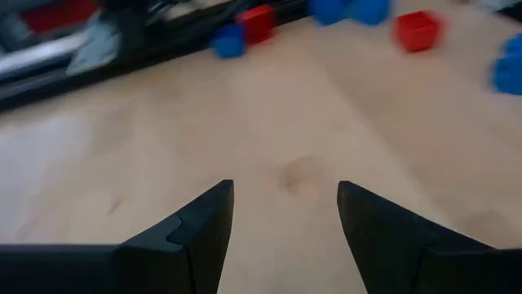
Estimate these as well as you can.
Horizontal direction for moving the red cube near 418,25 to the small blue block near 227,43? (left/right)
left

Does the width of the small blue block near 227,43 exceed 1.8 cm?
yes

